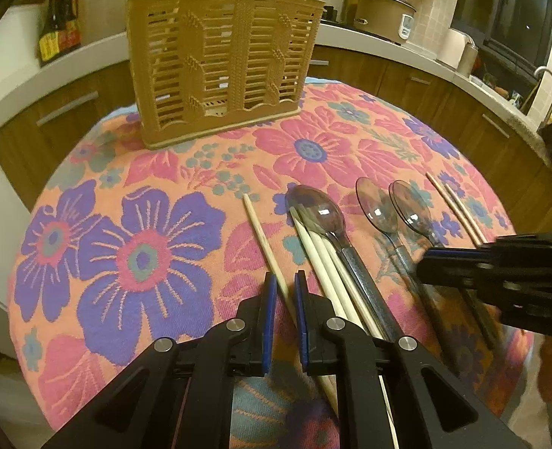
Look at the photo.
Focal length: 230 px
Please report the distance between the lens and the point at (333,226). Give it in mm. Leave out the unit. 155
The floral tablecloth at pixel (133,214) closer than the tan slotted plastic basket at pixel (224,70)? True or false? True.
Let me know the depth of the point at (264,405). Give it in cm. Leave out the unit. 9.0
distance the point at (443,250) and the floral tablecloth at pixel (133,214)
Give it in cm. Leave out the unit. 21.8
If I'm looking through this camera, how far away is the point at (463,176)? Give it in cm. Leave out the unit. 24.5
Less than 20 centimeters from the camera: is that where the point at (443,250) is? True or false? True.
